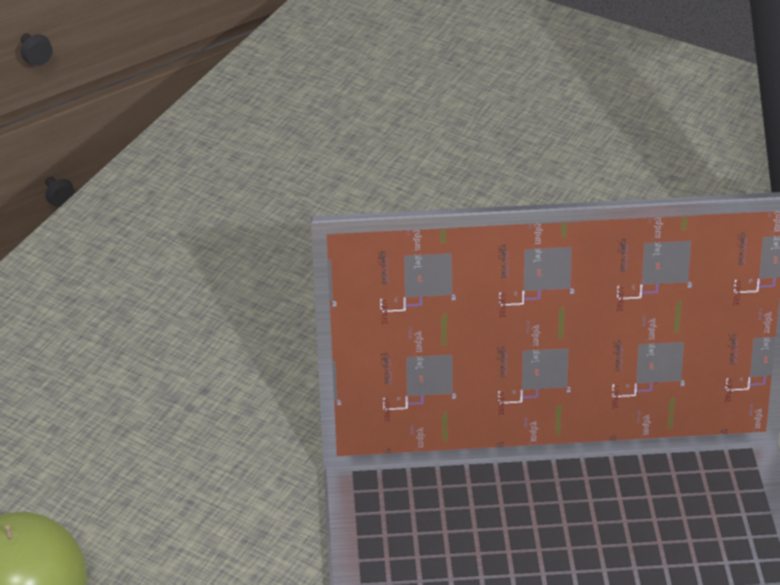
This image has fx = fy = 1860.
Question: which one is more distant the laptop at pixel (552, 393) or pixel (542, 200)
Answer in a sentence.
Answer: The farther one is pixel (542, 200).

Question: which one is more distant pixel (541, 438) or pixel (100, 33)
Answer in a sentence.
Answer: The farther one is pixel (100, 33).

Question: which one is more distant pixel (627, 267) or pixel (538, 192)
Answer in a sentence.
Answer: The farther one is pixel (538, 192).

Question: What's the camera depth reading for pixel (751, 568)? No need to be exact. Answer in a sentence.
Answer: Its depth is about 1.1 meters.

